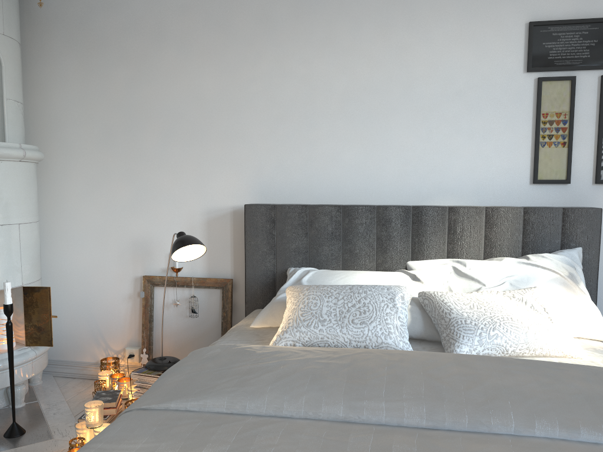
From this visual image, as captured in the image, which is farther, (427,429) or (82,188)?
(82,188)

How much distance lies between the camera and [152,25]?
2845 millimetres

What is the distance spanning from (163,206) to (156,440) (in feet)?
6.12

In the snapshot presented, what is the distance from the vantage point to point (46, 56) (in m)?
2.98

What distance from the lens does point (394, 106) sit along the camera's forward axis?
264cm

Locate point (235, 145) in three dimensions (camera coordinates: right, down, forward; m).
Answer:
(-0.35, -0.49, 2.82)

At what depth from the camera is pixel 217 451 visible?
1168 mm

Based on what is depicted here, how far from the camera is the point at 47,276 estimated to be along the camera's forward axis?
3118mm

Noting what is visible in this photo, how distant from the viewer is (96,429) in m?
2.28

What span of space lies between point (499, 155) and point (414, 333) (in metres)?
1.08

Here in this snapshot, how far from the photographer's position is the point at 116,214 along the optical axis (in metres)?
2.99

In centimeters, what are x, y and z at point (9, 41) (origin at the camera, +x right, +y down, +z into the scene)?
(-146, -97, 260)

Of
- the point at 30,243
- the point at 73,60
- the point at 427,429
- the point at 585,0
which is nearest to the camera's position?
the point at 427,429

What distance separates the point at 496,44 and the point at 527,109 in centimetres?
35

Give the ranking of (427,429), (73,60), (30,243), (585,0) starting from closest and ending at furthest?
(427,429)
(585,0)
(30,243)
(73,60)

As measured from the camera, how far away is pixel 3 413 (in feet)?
8.56

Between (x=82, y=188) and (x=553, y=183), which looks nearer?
(x=553, y=183)

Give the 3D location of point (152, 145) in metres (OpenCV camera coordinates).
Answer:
(-0.83, -0.50, 2.91)

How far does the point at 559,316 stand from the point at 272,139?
160 centimetres

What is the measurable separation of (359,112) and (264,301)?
3.57 ft

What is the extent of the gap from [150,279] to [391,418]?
6.49 ft

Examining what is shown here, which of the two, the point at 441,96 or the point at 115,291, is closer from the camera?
the point at 441,96

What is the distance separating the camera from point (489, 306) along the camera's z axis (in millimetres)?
1950
